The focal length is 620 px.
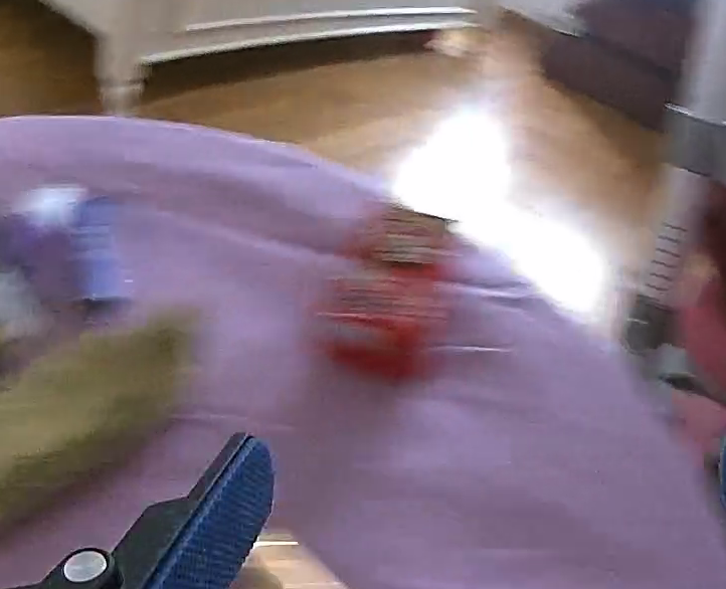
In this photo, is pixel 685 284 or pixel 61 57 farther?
pixel 61 57

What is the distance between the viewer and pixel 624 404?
0.906ft

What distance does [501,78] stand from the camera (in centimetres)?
249.2

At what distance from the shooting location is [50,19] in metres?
1.965

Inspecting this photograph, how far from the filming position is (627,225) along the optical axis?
1.740m

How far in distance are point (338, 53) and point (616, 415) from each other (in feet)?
7.250

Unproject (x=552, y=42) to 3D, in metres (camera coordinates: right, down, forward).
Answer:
(0.868, -1.211, 2.688)

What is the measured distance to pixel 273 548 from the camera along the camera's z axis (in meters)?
0.192

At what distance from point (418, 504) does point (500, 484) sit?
0.117 feet

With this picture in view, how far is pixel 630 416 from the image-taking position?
271 millimetres

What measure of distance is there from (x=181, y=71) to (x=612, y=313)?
4.815 ft

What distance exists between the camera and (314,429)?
0.800 ft

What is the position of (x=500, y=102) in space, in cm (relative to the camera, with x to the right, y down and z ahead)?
(51.5, -74.9, 228.1)

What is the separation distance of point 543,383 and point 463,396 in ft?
0.136

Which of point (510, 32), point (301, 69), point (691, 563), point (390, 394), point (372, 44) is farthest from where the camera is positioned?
point (510, 32)

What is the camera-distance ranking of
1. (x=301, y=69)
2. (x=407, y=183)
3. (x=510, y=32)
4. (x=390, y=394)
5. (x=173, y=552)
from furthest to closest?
(x=510, y=32) → (x=301, y=69) → (x=407, y=183) → (x=390, y=394) → (x=173, y=552)

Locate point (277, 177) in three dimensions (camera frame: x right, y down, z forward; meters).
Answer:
(-0.053, -0.069, 0.366)

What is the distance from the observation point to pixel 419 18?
2.312m

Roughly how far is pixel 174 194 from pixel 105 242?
0.055 m

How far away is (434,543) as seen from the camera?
21.2cm

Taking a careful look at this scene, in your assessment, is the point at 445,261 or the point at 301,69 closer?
the point at 445,261

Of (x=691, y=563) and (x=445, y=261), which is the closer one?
(x=691, y=563)

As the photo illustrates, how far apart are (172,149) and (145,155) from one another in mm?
18
